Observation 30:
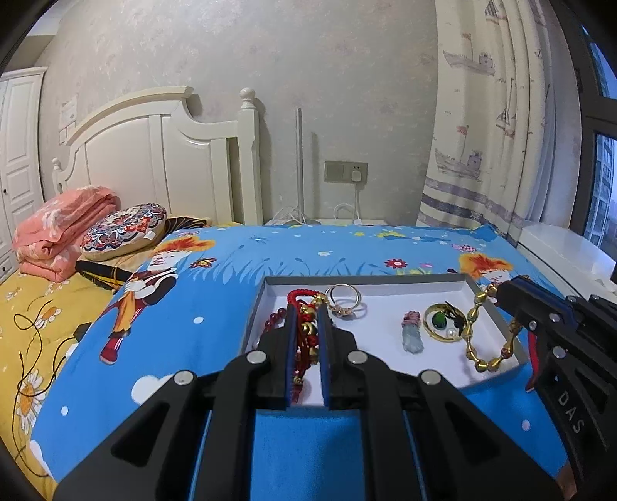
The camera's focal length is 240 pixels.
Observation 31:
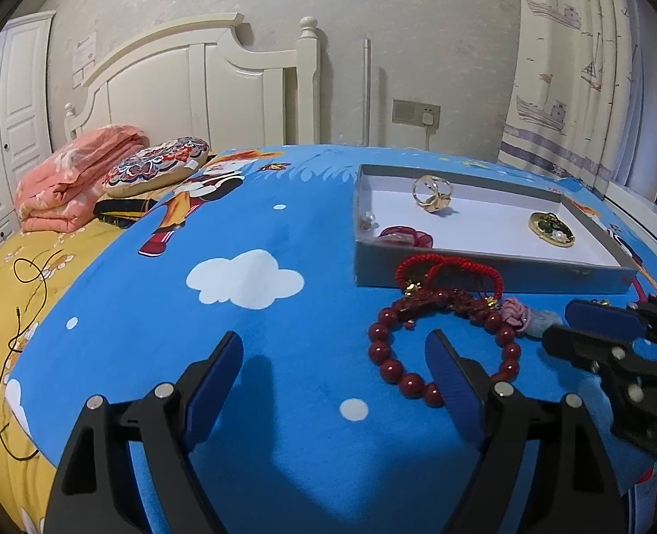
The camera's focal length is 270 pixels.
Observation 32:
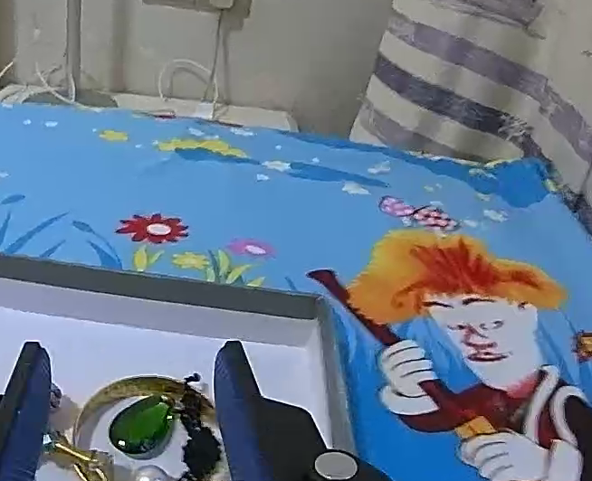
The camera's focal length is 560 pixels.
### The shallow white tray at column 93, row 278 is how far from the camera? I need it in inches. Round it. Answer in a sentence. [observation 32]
That's 9 inches.

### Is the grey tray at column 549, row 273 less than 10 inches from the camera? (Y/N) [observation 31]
Y.

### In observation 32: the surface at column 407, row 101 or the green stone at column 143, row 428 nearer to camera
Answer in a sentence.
I'd say the green stone at column 143, row 428.

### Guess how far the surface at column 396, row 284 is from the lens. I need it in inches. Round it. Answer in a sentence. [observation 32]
It's 13 inches away.

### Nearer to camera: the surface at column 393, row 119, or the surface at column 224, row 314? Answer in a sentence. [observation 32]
The surface at column 224, row 314 is in front.

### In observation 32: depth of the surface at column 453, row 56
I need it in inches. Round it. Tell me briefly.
Around 24 inches.

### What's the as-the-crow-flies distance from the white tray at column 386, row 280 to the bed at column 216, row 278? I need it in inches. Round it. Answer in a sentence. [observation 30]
My estimate is 10 inches.

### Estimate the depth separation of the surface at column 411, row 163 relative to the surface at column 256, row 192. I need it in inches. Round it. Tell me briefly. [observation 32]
Something like 4 inches.

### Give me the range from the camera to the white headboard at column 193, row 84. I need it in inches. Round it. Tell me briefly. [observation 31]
32 inches, roughly.

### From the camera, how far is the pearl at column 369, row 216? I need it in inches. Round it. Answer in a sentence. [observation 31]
It's roughly 9 inches from the lens.

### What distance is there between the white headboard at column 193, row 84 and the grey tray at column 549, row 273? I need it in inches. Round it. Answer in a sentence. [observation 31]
My estimate is 47 inches.

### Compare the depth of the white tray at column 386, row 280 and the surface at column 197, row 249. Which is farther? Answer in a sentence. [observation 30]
I'd go with the surface at column 197, row 249.

